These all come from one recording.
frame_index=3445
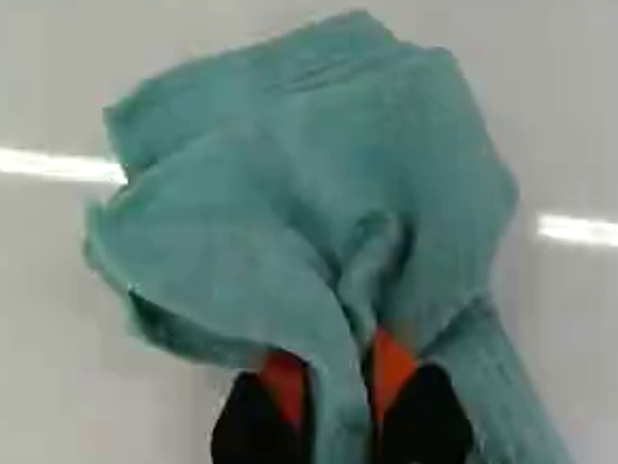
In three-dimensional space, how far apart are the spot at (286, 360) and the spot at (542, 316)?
~12.6 cm
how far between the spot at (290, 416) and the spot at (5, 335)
~15.6 cm
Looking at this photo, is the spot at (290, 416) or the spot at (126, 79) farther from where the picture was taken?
the spot at (126, 79)
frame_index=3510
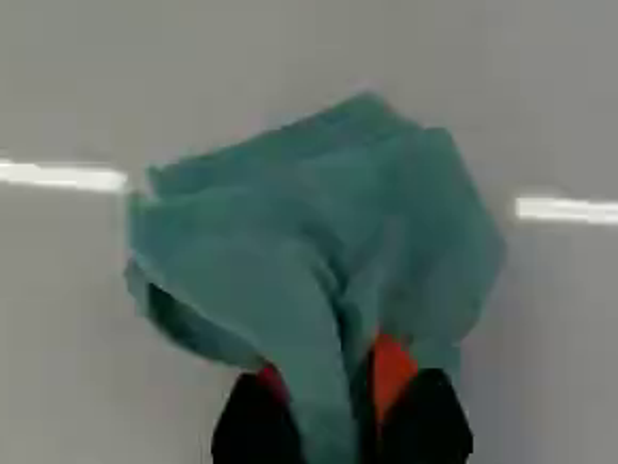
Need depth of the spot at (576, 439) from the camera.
~23.1 cm
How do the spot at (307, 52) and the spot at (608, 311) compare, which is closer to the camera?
the spot at (608, 311)
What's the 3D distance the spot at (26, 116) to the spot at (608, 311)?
~33.5 cm
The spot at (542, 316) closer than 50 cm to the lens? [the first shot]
yes
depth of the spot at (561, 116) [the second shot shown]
~28.6 cm
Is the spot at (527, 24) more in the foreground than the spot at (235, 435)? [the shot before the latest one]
no
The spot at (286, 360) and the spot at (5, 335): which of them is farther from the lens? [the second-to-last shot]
the spot at (5, 335)
